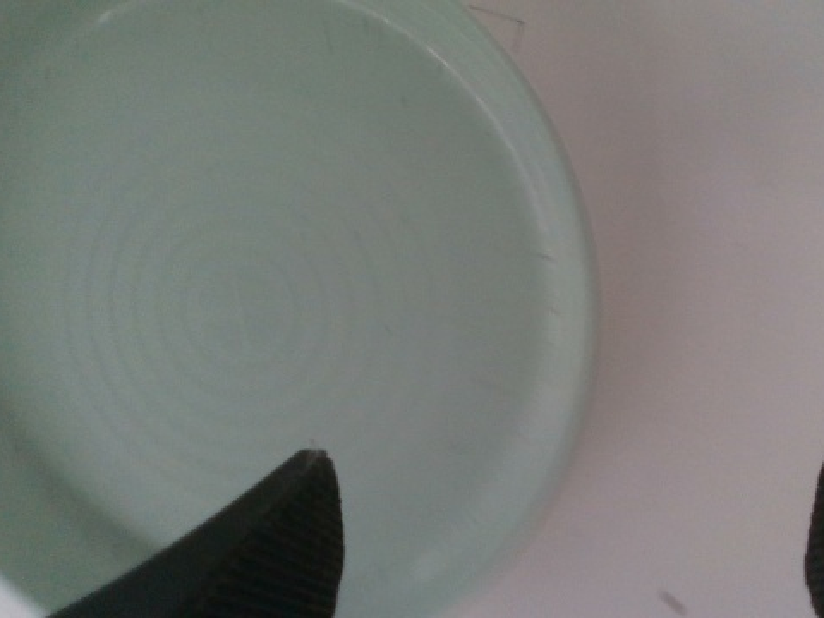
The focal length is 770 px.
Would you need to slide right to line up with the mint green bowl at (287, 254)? No
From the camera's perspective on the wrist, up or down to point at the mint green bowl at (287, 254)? Up
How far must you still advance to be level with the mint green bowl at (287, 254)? ~8.9 centimeters
